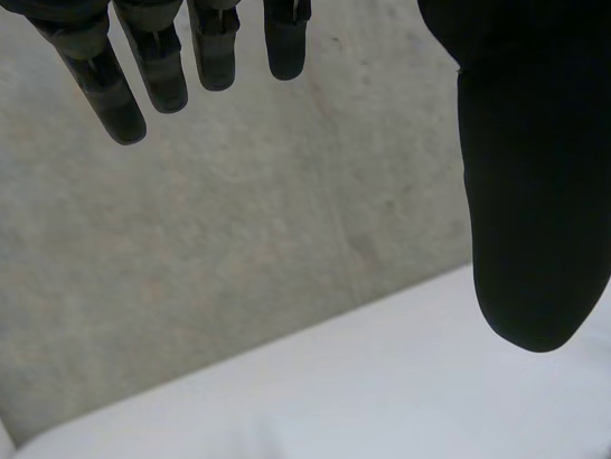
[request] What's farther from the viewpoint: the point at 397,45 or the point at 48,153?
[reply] The point at 397,45.
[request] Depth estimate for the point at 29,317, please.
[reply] Around 62 centimetres.
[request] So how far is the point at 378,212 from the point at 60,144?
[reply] Around 49 centimetres.
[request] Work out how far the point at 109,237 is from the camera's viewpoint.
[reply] Around 63 centimetres.
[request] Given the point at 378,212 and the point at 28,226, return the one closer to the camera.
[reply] The point at 28,226.
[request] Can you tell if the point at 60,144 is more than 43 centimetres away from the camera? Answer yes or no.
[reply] Yes.
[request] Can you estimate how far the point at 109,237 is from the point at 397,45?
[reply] Around 54 centimetres.
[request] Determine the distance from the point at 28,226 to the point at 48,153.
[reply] Around 10 centimetres.
